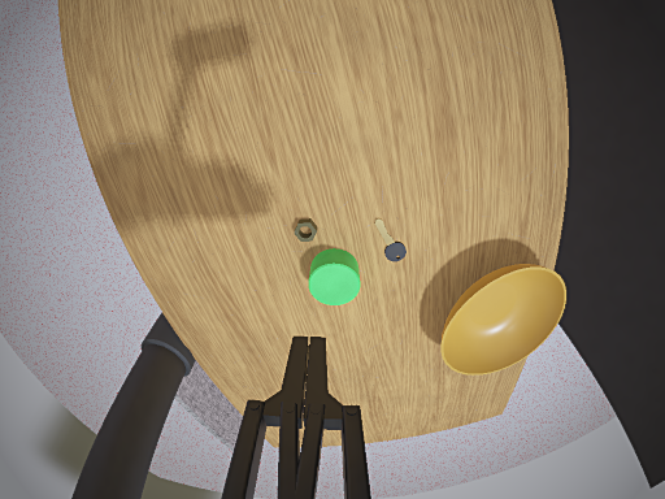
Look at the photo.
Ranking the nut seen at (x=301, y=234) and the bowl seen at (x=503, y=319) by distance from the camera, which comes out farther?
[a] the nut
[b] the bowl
[b] the bowl
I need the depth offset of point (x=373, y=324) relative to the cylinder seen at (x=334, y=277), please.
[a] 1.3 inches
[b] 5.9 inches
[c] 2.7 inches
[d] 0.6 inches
[c] 2.7 inches
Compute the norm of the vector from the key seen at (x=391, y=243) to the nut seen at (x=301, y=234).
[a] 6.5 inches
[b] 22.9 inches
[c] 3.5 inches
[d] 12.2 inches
[c] 3.5 inches
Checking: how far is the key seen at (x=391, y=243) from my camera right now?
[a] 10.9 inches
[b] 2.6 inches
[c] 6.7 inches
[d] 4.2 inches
[a] 10.9 inches
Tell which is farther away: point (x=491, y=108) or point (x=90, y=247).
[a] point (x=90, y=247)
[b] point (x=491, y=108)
[a] point (x=90, y=247)
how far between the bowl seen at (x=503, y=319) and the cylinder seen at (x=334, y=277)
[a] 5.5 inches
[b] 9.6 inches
[b] 9.6 inches
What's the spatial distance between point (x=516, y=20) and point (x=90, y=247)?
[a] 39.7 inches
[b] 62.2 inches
[b] 62.2 inches
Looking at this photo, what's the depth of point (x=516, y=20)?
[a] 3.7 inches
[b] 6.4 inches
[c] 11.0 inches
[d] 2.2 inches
[b] 6.4 inches
